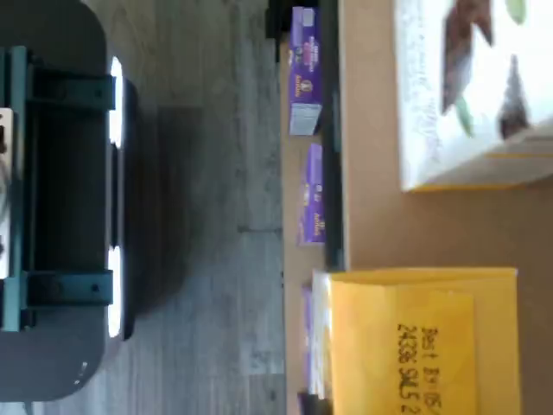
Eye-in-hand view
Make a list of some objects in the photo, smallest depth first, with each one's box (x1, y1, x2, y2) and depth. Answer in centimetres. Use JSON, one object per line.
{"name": "white box", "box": [395, 0, 553, 191], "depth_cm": 17.3}
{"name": "purple box", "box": [298, 144, 326, 245], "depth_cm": 74.4}
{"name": "purple box", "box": [289, 7, 322, 136], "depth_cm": 74.9}

